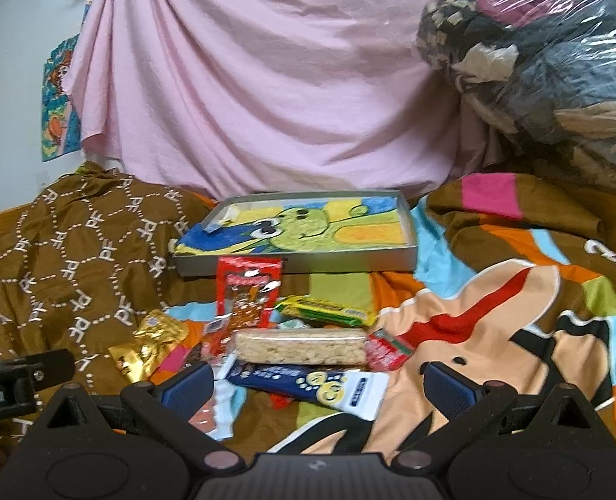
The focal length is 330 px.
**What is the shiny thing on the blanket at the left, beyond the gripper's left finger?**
A crinkled gold wrapper

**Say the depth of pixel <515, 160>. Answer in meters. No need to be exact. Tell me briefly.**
About 0.60 metres.

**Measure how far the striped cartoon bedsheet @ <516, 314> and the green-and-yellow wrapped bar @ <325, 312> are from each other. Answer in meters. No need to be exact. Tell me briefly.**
approx 0.20 metres

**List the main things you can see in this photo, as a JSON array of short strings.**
["pink hanging cloth", "patterned blanket", "tray with a colourful cartoon picture", "red packet", "gold wrapper", "green and yellow wrapped bar", "clear-wrapped pale bar", "navy and white wrapped bar", "black gripper with blue pads"]

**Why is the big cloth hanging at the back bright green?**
The cloth hanging at the back is pink, not bright green.

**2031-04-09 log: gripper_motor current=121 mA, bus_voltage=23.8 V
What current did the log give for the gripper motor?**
The log gave a gripper motor current of 121 mA.

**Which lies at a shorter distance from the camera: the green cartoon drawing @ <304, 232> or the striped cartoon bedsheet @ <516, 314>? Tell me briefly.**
I'd say the striped cartoon bedsheet.

